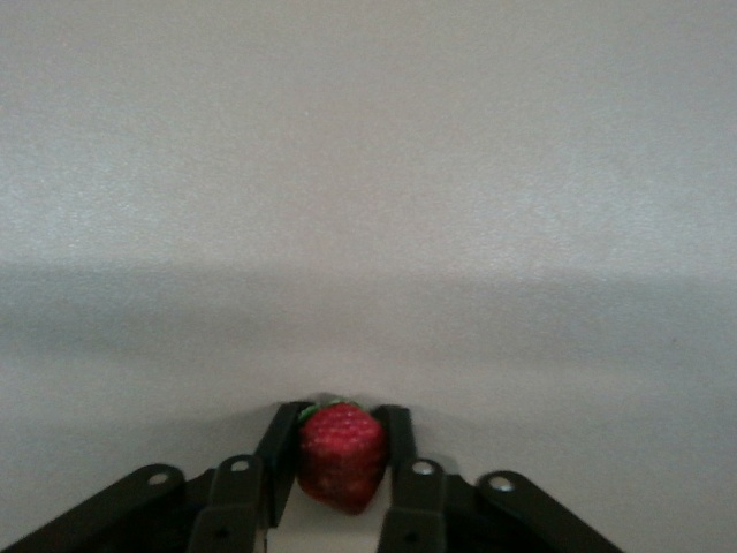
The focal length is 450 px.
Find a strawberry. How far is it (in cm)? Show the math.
Pixel: (342, 457)
Edge pixels: (341, 509), (345, 401)
Span in the image = √((345 - 341)² + (509 - 401)²) = 108 px
Real span ≈ 3.2 cm
Distance from the camera = focal length × real span / span in the image = 450 × 3.2 / 108 = 13.3 cm
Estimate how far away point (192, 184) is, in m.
0.15
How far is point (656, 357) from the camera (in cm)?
15.7
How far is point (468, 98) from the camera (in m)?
0.15
